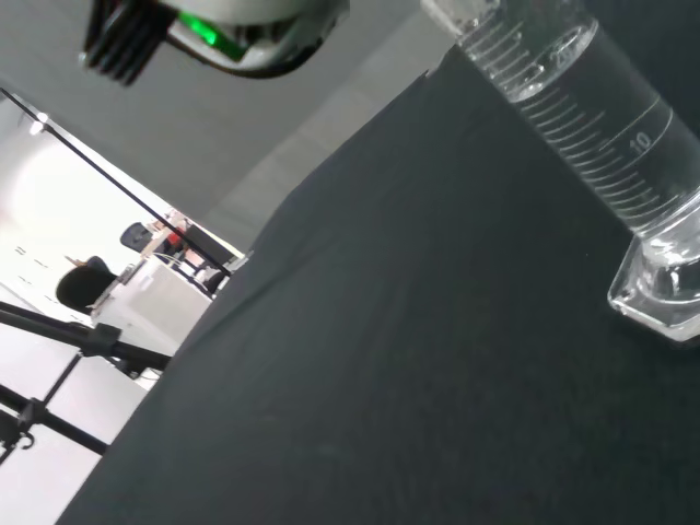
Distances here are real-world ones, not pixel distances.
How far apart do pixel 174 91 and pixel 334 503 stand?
88.11 inches

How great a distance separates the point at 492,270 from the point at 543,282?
4.0 centimetres

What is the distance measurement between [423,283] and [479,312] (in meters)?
0.068

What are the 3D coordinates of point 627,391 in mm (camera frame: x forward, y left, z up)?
(172, -70, -33)

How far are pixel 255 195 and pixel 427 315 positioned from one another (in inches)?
94.39

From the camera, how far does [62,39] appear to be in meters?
2.265

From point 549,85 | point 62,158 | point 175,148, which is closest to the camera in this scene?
point 549,85

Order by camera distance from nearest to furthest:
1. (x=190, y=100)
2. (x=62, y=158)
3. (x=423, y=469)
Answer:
(x=423, y=469) → (x=190, y=100) → (x=62, y=158)

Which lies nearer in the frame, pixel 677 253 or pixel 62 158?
pixel 677 253

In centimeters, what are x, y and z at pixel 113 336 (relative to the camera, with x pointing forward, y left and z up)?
(82.6, 29.4, -9.0)

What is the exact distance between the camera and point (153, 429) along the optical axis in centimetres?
58.8

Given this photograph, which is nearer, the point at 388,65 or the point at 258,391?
the point at 258,391

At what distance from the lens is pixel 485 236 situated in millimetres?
310

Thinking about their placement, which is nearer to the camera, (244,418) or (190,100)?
(244,418)

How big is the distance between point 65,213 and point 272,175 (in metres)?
4.868

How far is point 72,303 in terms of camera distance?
9.953 feet

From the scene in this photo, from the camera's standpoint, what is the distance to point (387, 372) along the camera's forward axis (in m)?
0.290

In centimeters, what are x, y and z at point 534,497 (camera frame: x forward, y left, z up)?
(17.1, -4.6, -5.9)

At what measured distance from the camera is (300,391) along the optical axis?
36.1cm

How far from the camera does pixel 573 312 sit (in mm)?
214

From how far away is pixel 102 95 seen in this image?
96.10 inches

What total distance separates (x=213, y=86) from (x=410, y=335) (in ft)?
6.783

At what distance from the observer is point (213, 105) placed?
2.285 meters
